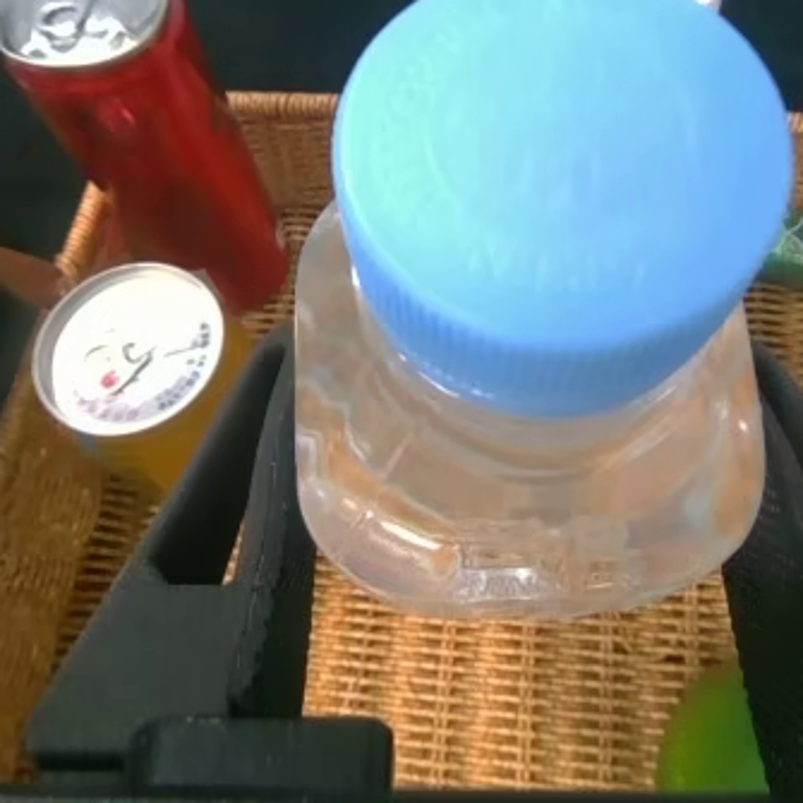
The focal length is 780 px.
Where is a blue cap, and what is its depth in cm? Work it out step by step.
Location: (564, 133)
Endpoints: (360, 63), (738, 299)
Size in pixels = sqrt((738 - 360)^2 + (299 - 63)^2) = 446 px
Actual size ≈ 4.2 cm
Depth = focal length * actual size / size in pixels = 780 * 4.2 / 446 = 7.3 cm
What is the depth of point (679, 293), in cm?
6.7
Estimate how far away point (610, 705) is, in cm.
27.1
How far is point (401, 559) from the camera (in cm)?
9.8
